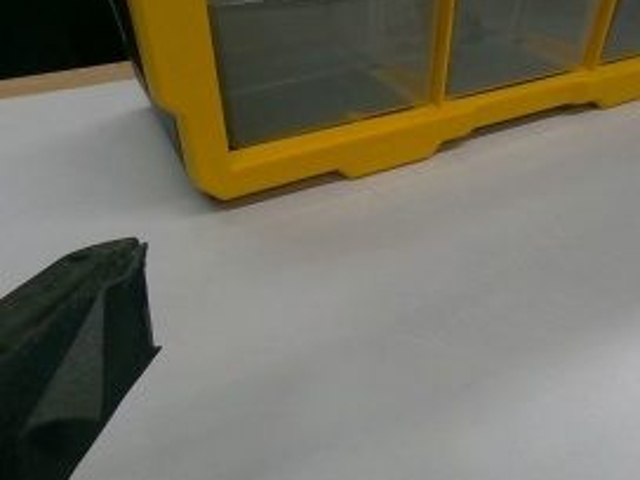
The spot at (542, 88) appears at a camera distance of 11.7 in.
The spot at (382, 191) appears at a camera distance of 10.1 in.
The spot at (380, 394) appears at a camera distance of 6.5 in.
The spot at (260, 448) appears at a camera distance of 6.0 in.
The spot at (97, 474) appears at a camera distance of 5.8 in.
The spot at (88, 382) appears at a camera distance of 2.9 in.
